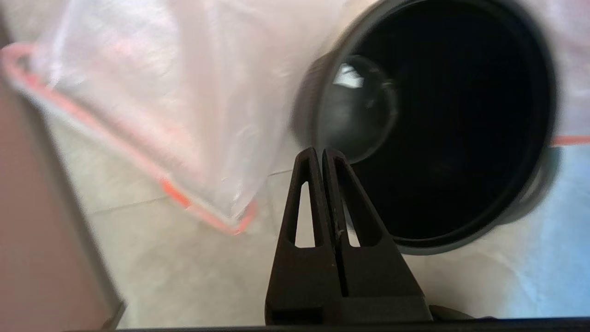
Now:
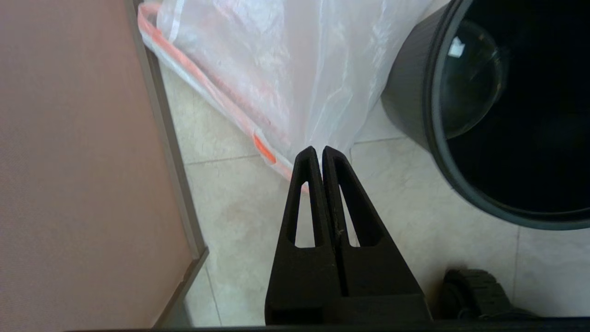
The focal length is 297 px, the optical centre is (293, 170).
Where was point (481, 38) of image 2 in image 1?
[373, 71]
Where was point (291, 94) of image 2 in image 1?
[199, 133]
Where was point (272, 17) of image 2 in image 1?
[169, 58]
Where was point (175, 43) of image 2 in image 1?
[58, 87]
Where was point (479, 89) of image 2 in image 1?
[376, 116]
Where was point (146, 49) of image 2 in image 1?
[18, 96]
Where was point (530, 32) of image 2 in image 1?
[409, 69]
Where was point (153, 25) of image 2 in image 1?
[25, 69]
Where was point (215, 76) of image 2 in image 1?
[112, 120]
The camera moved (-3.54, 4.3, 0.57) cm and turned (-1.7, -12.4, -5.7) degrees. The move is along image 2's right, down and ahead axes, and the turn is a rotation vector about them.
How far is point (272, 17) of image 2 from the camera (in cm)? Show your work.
Match in image 1: (169, 58)
Lens distortion: small
With the camera's turn undone = (169, 58) rotated by (1.7, 12.4, 5.7) degrees = (249, 47)
Parallax in y = 47 - 17 = 30 px
Pixels from centre = 47 - 170 = -123 px
Depth = (focal length × move down - pixels from centre × move ahead) / parallax = (297 × 4.3 - (-123) × 0.57) / 30 = (1277.1 - (-70.11)) / 30 = 1347.21 / 30 = 44.9 cm
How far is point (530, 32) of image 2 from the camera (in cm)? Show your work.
Match in image 1: (409, 69)
Lens distortion: too large to triangulate
Depth ≈ 39.8 cm
